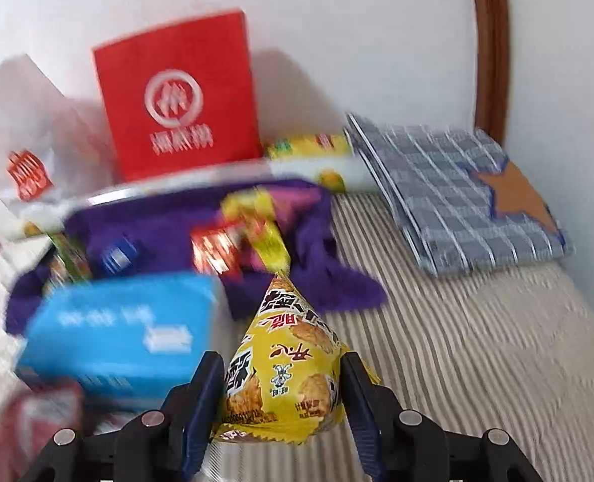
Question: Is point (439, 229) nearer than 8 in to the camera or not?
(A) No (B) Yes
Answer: A

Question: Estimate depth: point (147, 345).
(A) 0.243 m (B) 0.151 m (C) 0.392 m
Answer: B

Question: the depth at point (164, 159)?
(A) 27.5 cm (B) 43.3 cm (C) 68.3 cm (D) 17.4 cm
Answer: B

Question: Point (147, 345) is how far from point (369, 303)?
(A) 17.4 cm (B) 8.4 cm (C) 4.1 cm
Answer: A

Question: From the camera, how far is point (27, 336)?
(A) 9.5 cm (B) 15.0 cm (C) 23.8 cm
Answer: B

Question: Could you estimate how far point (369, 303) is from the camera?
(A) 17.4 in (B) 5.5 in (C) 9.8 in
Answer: C

